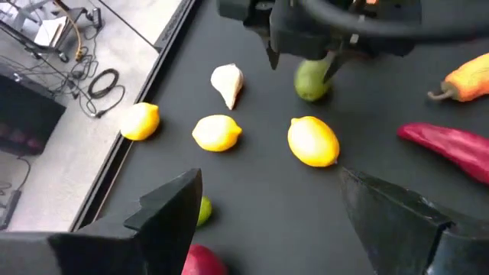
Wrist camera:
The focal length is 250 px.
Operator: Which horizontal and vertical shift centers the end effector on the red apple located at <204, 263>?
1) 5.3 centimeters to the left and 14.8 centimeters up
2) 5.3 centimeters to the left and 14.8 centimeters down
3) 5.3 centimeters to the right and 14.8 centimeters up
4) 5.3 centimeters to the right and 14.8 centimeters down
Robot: 2
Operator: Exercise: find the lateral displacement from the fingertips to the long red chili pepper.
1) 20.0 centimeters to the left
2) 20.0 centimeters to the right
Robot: 2
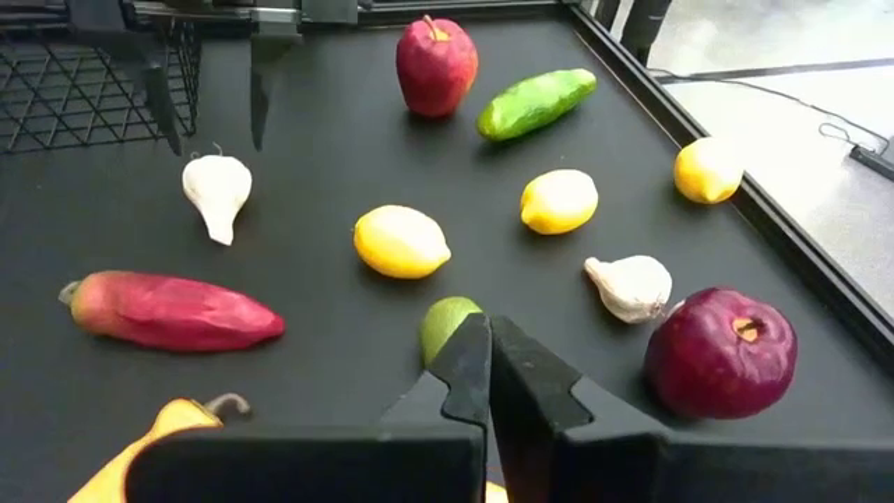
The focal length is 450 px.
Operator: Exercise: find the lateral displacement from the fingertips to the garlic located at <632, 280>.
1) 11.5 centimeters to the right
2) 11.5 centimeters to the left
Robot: 1
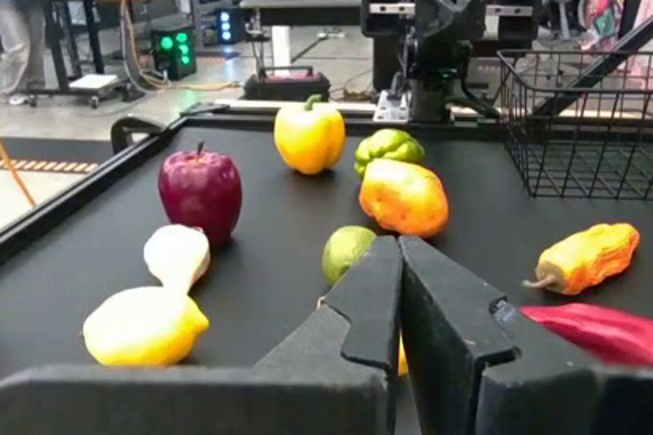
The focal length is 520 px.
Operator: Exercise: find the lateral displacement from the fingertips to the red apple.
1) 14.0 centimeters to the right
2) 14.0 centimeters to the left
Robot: 2
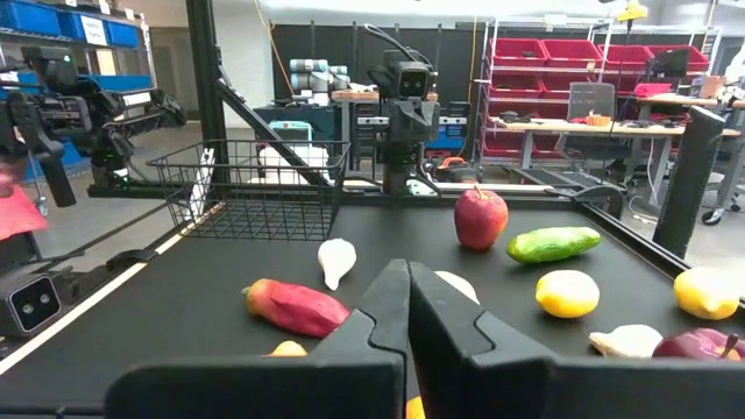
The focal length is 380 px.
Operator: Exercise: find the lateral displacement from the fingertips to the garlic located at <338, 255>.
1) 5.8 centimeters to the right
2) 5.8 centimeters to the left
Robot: 2
